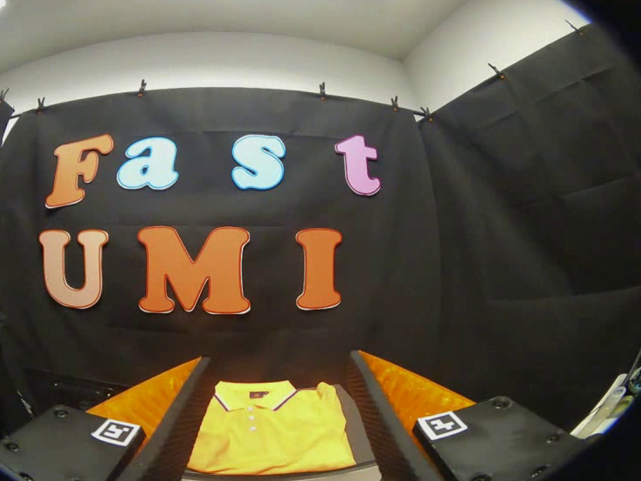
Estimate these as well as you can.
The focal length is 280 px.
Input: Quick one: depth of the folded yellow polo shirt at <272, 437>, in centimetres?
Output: It's 35.6 cm away.
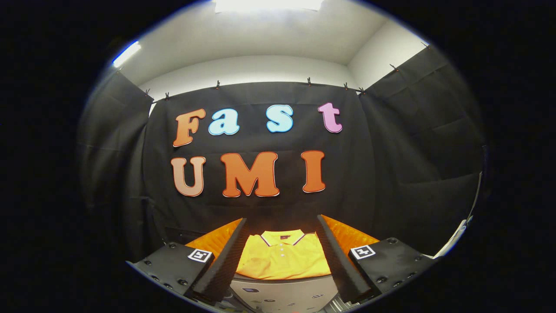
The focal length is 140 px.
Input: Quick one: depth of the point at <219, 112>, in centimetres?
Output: It's 98.8 cm away.
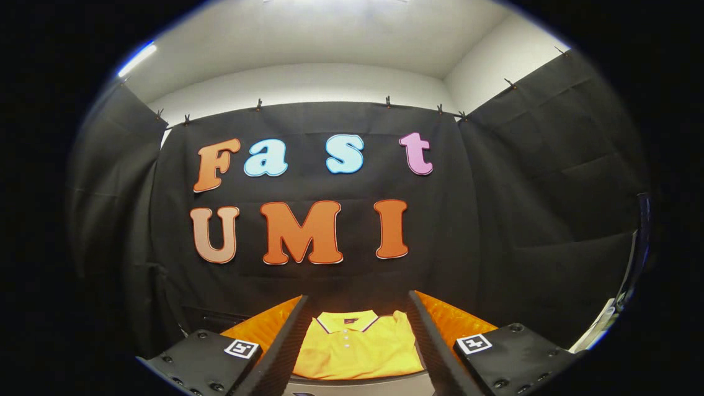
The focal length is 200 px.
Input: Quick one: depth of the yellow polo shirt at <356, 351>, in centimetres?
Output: It's 32.9 cm away.
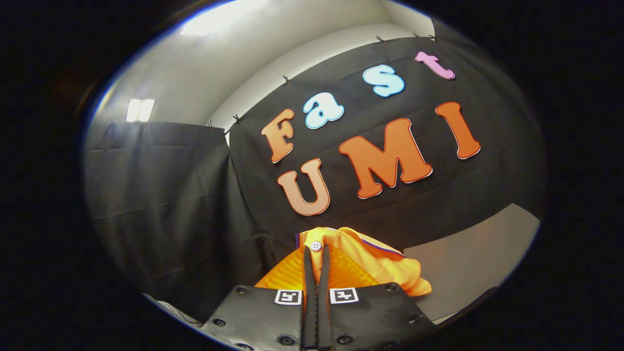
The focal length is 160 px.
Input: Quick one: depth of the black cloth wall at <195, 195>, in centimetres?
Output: It's 80.1 cm away.
